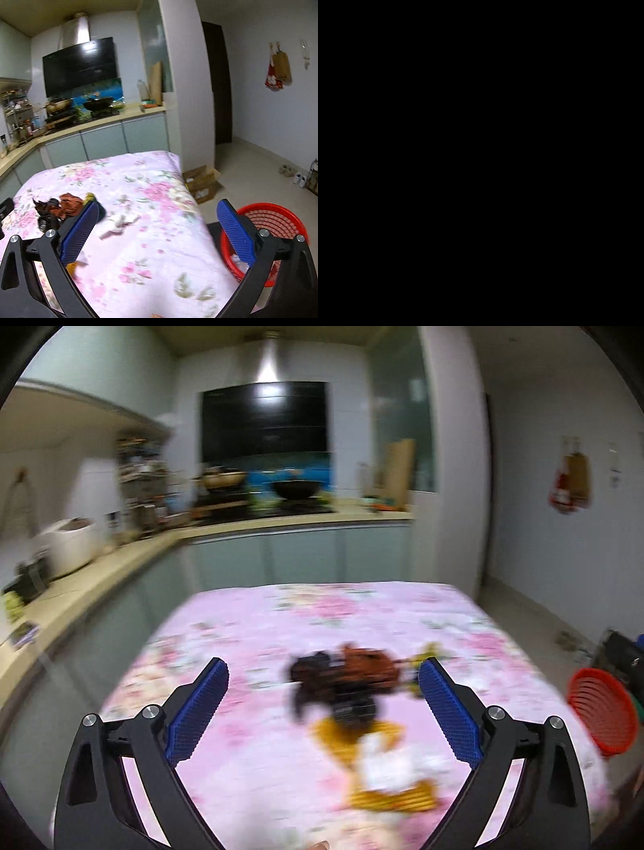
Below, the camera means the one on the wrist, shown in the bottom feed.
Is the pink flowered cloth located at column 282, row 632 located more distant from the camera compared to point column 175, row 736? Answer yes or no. Yes.
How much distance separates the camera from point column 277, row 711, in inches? Approximately 10.5 inches.
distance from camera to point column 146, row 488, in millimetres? Approximately 1075 millimetres.
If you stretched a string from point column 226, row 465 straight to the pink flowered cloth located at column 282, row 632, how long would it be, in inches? Approximately 58.1 inches.
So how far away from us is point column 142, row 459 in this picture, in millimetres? Approximately 1018 millimetres.
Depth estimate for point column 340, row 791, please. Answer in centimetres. Approximately 17.2 centimetres.
